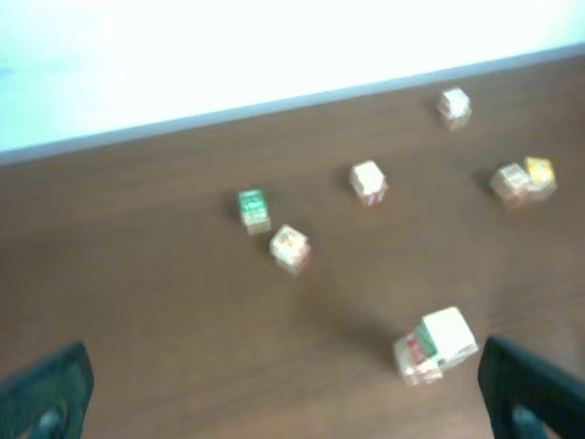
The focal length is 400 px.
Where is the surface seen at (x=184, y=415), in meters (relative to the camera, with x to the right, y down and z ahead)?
(-0.105, 0.191, 0.383)

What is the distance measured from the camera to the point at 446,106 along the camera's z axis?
59.5 centimetres

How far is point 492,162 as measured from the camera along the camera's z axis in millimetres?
562

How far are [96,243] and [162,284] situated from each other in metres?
0.104

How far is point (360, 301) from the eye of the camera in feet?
1.473

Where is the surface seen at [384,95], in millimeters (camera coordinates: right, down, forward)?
(146, -197, 631)

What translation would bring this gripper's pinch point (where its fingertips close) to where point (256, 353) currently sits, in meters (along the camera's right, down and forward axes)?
(-0.036, 0.107, 0.321)

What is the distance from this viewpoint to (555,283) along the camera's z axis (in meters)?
0.466

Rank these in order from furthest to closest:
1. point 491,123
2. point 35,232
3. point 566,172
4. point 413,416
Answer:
1. point 491,123
2. point 566,172
3. point 35,232
4. point 413,416

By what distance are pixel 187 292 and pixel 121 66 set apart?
0.298 m

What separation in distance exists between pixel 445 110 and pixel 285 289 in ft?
1.221

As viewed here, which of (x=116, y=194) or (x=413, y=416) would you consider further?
(x=116, y=194)

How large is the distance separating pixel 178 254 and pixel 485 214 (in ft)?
1.294

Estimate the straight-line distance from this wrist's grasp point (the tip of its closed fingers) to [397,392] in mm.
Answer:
352

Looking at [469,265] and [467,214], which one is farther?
[467,214]

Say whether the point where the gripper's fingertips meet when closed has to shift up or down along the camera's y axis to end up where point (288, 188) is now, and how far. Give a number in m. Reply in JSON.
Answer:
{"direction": "up", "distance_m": 0.075}

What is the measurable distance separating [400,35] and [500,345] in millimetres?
590

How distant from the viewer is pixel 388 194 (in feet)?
1.737

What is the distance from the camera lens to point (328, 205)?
518 mm

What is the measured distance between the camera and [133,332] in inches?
16.71

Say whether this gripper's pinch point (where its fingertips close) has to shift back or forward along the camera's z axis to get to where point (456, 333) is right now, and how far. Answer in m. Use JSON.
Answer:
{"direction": "forward", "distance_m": 0.216}

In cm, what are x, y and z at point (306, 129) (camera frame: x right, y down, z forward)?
(2.1, -13.3, 58.7)

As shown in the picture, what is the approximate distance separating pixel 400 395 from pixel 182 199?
1.136 ft

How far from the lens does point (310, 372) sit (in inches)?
16.04

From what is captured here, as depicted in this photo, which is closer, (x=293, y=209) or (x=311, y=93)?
(x=293, y=209)

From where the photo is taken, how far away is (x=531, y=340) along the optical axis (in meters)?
0.429

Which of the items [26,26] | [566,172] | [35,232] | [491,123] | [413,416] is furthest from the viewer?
[491,123]
